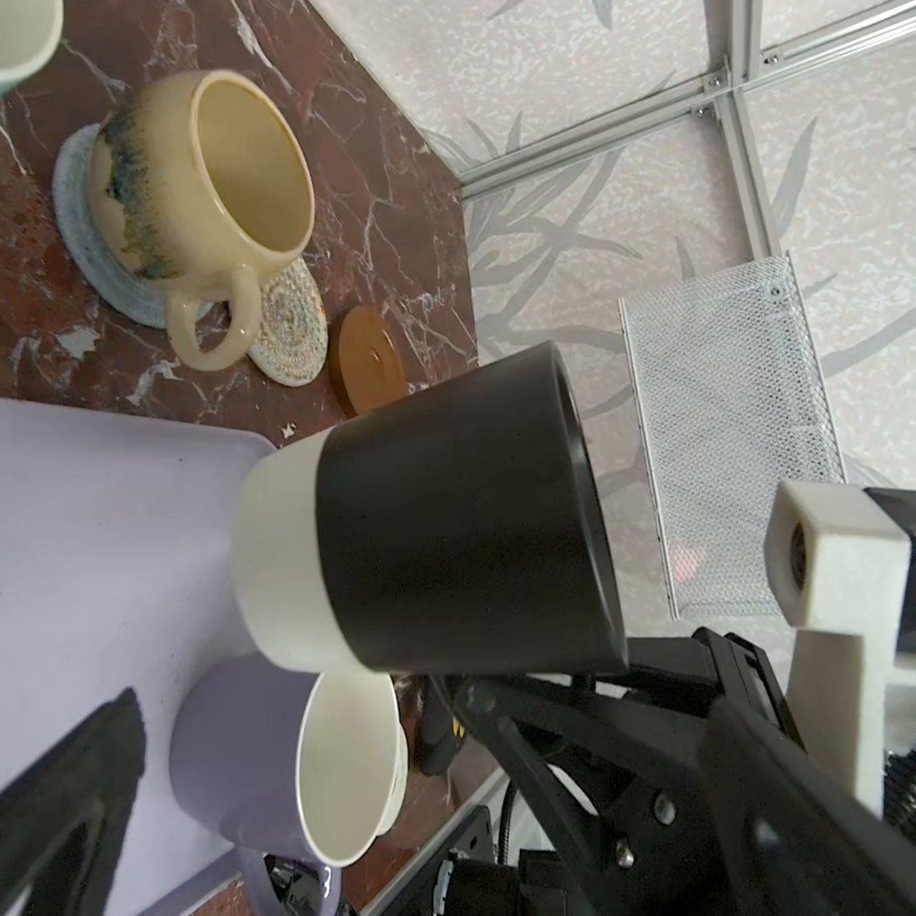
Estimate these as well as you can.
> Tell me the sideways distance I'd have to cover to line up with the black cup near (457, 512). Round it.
Right 1 cm.
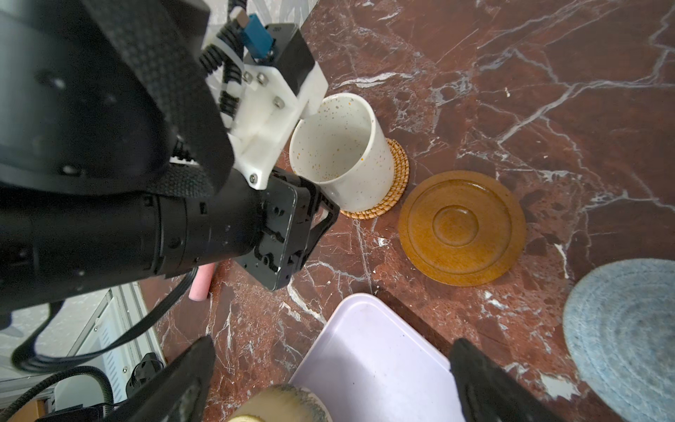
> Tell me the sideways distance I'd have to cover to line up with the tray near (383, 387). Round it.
Right 6 cm.
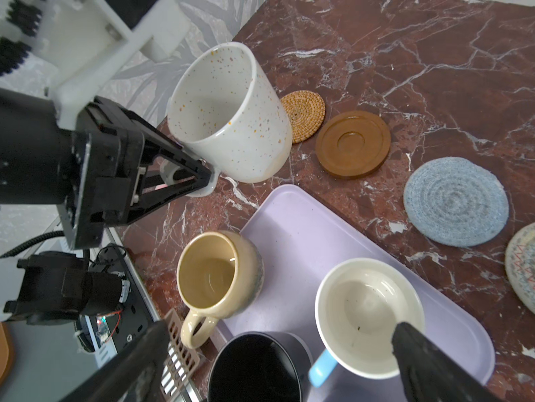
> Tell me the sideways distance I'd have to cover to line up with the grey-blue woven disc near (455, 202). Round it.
Right 22 cm.
